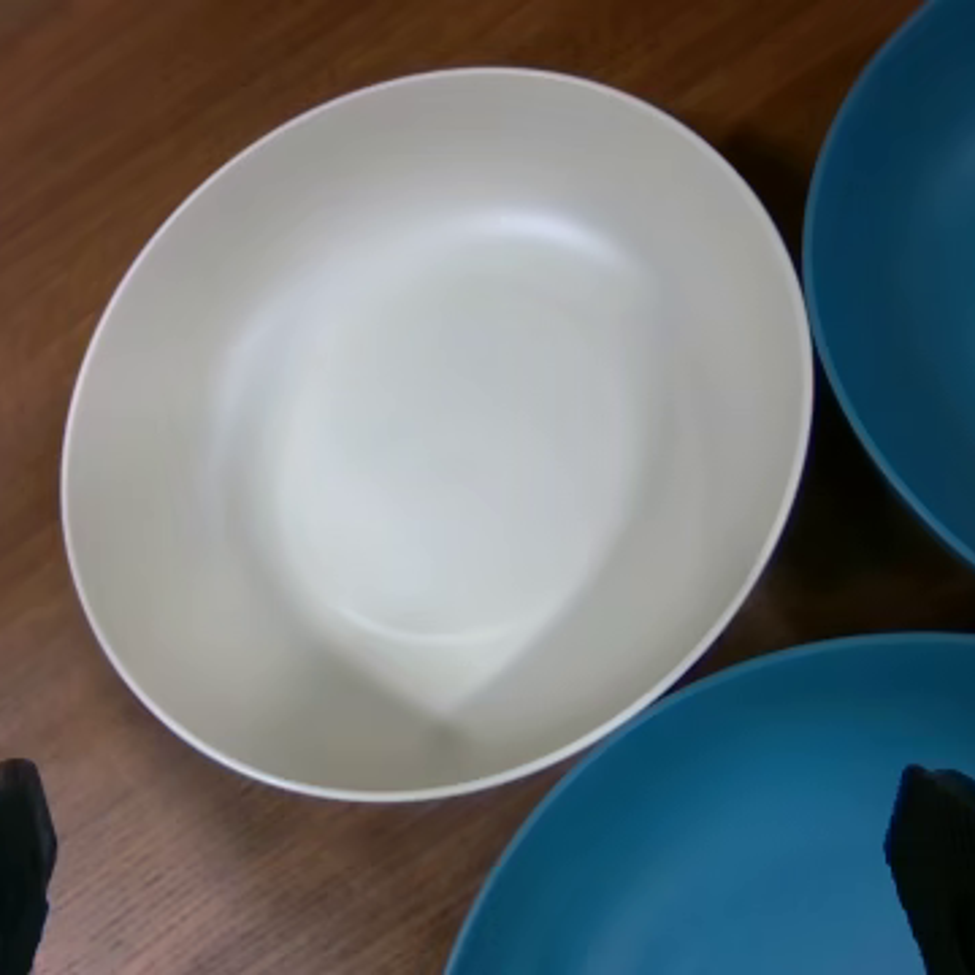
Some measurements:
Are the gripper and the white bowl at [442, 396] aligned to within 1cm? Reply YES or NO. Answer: NO
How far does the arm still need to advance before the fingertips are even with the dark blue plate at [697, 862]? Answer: The dark blue plate at [697, 862]: 7.9cm.
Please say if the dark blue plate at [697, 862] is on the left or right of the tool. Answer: Looks like right.
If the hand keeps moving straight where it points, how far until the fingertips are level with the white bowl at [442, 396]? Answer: 19.1cm in the pointing direction.
